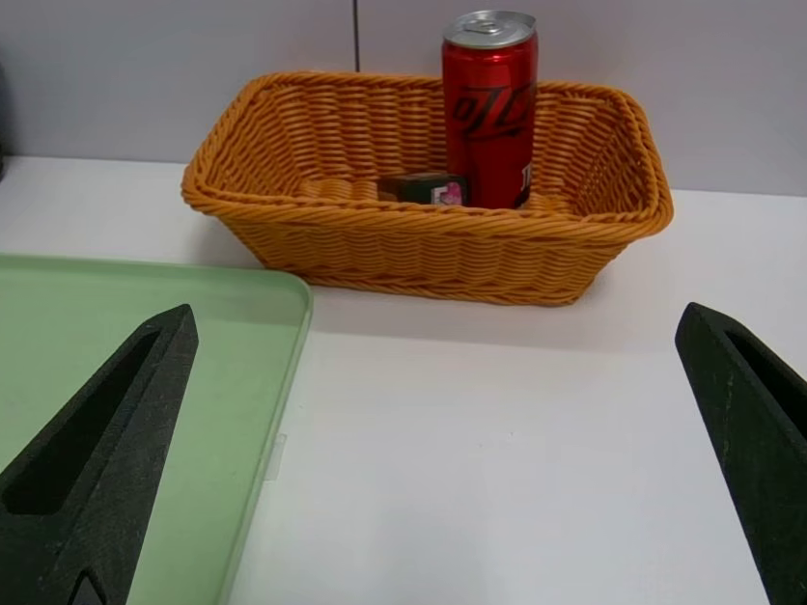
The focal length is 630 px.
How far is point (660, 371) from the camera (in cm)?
38.4
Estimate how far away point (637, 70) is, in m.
0.469
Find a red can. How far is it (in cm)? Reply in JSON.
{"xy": [488, 37], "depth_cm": 35.1}
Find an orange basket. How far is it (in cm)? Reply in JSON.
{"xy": [321, 131], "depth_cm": 51.0}
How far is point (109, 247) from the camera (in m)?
0.486
